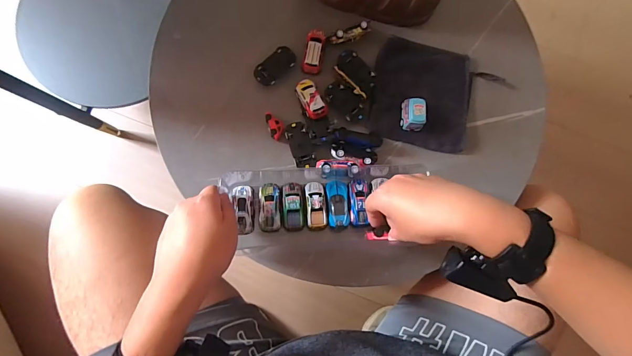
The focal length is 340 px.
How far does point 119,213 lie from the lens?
0.47m

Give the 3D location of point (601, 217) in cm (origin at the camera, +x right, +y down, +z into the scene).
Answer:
(96.0, 13.2, 112.9)

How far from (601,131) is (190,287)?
132.9 centimetres

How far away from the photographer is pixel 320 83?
49.9 centimetres

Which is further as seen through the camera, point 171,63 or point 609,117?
point 609,117

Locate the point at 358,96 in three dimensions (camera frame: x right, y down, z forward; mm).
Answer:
(61, -116, 478)

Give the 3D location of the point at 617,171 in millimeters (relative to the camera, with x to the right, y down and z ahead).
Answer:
(985, -21, 1097)

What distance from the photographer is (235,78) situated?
49.9cm

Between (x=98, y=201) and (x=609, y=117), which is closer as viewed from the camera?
(x=98, y=201)

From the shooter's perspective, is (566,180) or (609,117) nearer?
(609,117)

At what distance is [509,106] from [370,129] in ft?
0.72

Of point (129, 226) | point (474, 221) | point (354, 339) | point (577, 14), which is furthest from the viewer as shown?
point (577, 14)

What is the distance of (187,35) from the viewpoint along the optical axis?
0.50m

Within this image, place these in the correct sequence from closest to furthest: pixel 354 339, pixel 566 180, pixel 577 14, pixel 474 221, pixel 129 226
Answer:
pixel 474 221
pixel 354 339
pixel 129 226
pixel 577 14
pixel 566 180

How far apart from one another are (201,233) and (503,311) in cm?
41.7

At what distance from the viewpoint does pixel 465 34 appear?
553 millimetres

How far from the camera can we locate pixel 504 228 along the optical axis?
0.29 m

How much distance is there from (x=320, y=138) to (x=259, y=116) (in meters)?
0.10

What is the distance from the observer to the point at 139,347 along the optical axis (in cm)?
29.6

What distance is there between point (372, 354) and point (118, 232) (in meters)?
0.36

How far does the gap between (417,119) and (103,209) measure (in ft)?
1.48

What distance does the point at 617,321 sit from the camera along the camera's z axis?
30.3 cm

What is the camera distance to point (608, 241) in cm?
112.6
